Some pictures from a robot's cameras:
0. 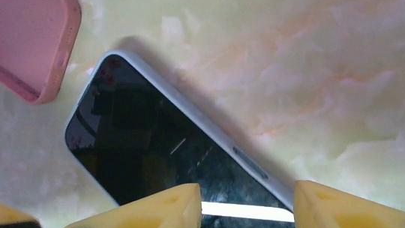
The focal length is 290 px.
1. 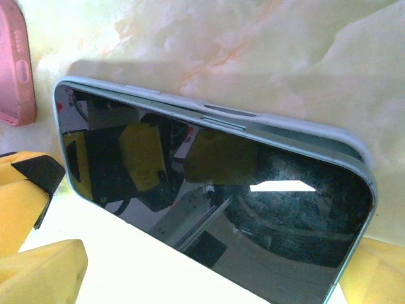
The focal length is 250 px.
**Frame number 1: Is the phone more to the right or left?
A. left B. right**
B.

